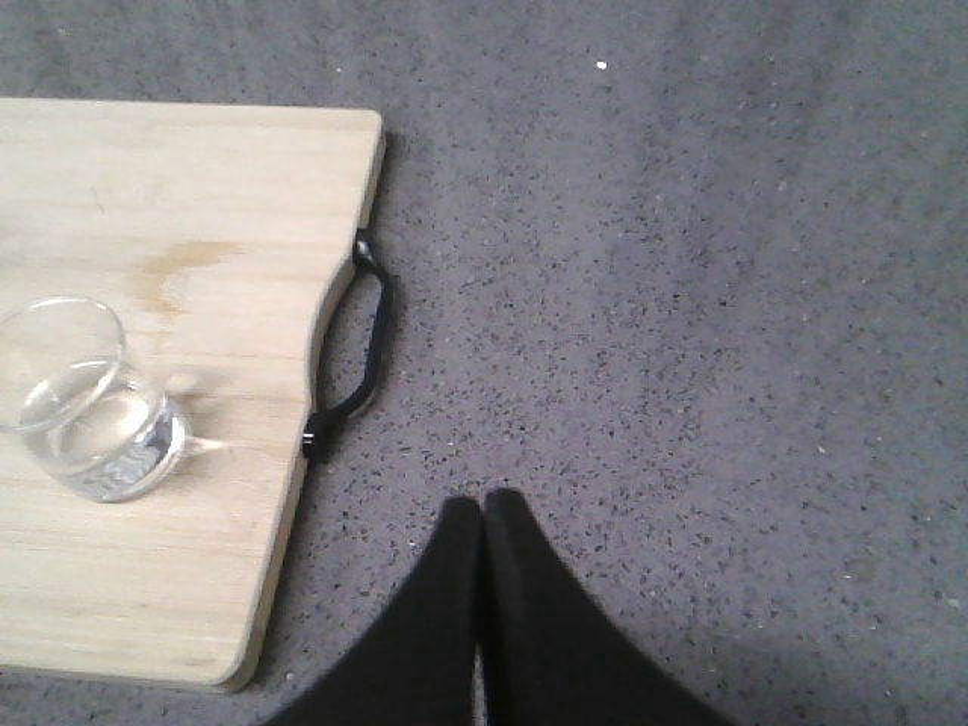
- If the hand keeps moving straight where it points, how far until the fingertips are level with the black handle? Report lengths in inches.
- About 6 inches, forward only.
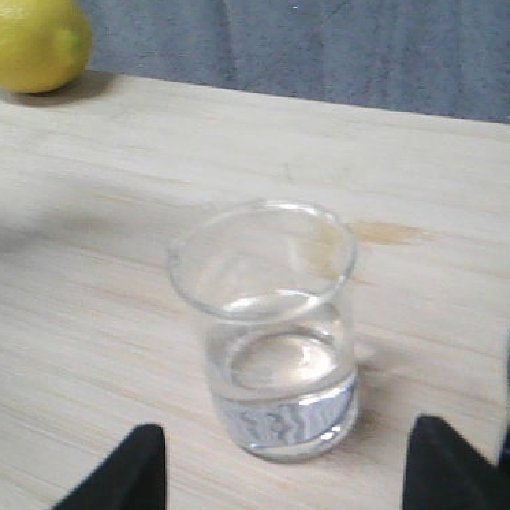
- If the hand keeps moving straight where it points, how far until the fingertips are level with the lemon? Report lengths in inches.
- About 12 inches, forward only.
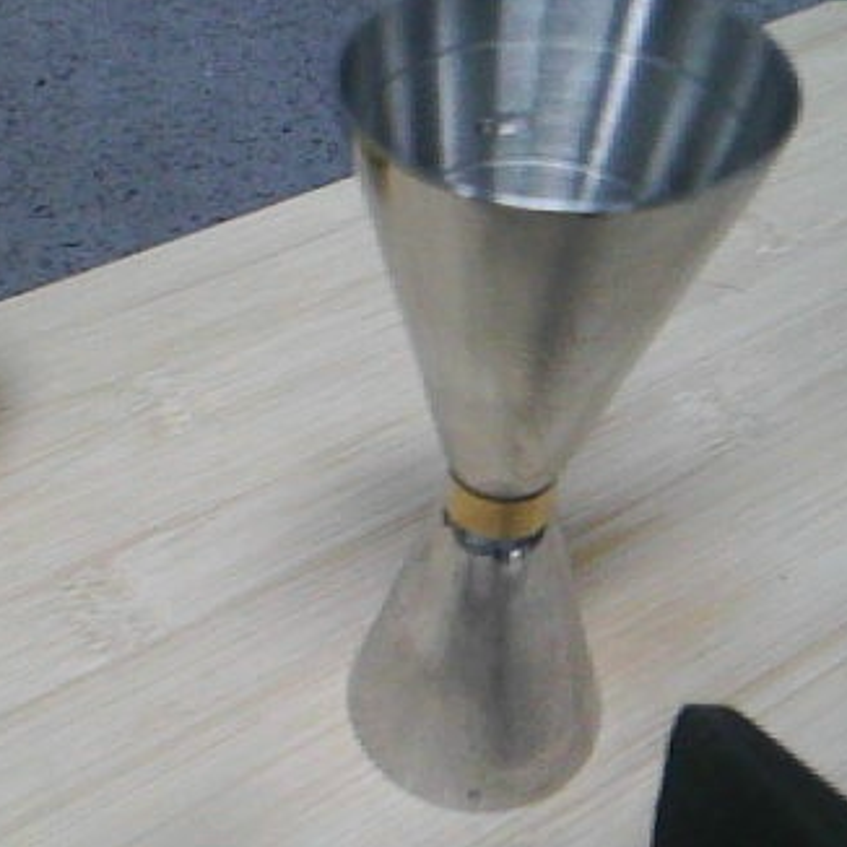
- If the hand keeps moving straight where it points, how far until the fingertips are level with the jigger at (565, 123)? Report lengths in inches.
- About 2 inches, forward only.
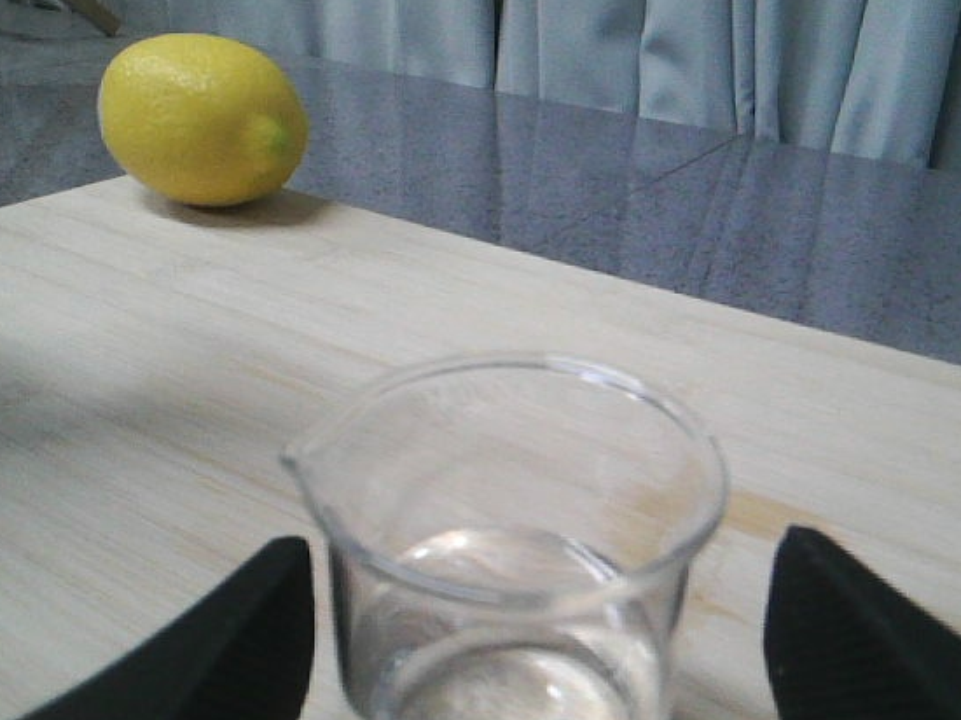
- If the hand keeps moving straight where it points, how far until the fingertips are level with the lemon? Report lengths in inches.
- About 8 inches, forward only.
